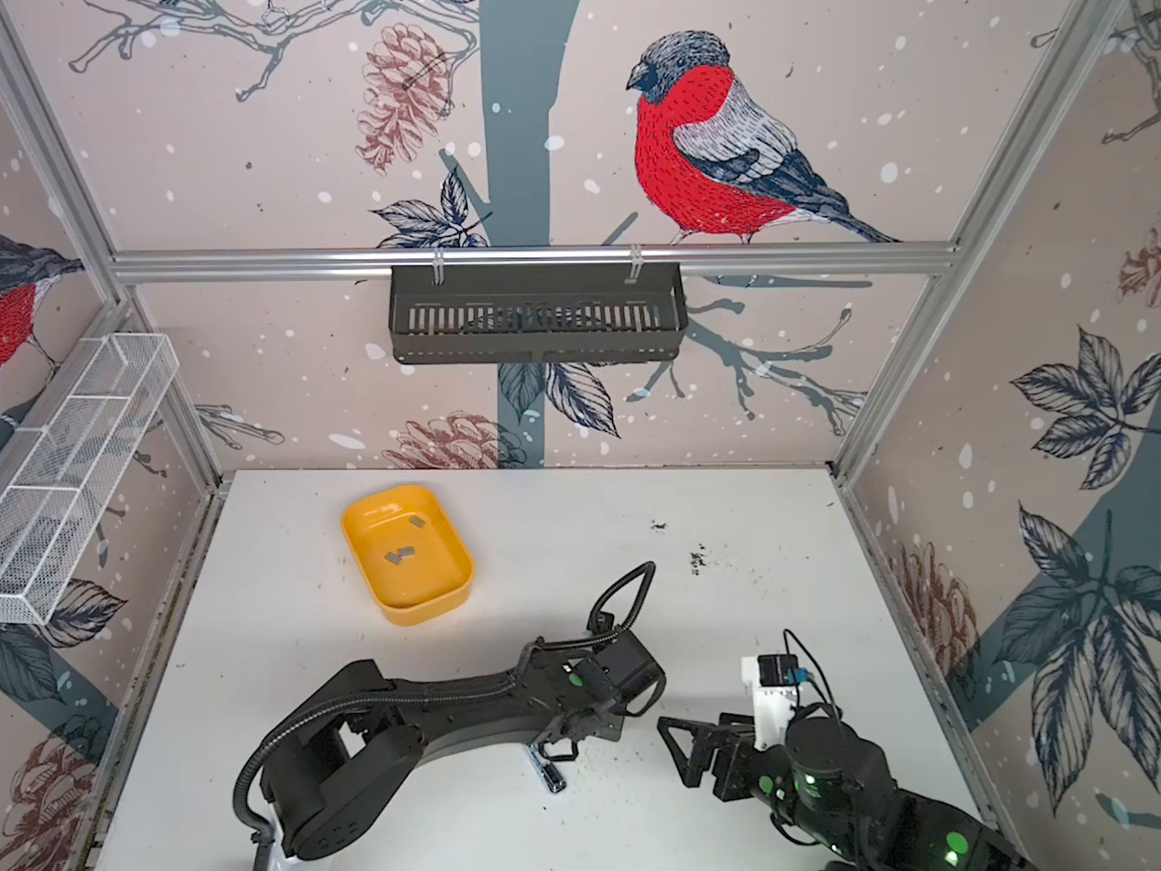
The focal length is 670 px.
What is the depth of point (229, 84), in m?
0.805
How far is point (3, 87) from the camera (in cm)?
76.2
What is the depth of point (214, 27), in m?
0.760
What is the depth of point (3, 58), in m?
0.740
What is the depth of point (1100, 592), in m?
0.720
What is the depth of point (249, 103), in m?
0.819
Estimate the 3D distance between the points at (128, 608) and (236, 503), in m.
0.266
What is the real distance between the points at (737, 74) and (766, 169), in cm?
12.5
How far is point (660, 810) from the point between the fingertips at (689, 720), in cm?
18.0
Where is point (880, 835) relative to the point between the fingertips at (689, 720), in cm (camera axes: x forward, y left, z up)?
-21.1, -9.0, -3.1
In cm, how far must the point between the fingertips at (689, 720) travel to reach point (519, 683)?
25.4
